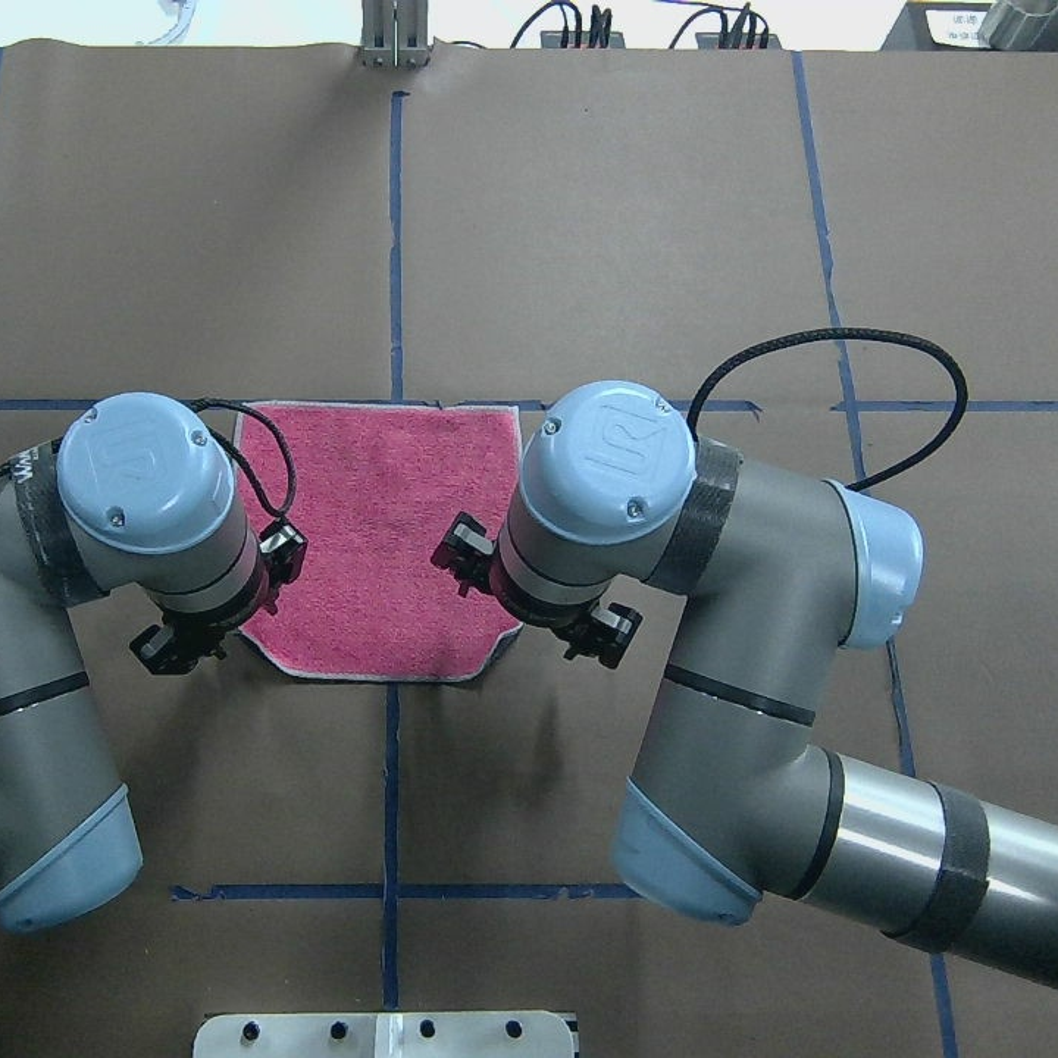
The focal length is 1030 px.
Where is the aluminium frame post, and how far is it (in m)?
(394, 33), 0.991 m
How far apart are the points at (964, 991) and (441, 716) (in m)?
0.422
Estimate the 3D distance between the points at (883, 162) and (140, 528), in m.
0.846
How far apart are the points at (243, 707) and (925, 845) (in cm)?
49.6
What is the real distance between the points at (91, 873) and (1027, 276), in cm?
93.5
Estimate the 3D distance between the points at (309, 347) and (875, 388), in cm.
50.0
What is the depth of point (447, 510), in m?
0.858
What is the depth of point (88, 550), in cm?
50.0
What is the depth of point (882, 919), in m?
0.483
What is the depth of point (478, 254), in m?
0.955
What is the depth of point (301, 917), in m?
0.749
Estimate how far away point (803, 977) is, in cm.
73.7
